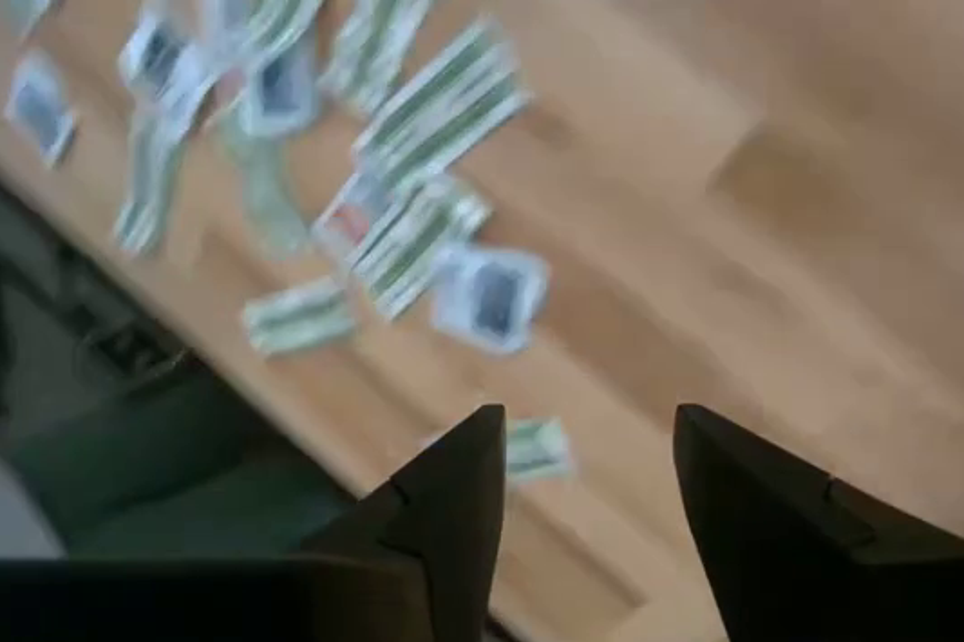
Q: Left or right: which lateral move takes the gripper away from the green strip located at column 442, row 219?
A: right
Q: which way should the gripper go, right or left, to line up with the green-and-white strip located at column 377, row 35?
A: left
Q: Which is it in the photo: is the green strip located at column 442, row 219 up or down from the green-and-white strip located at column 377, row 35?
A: down
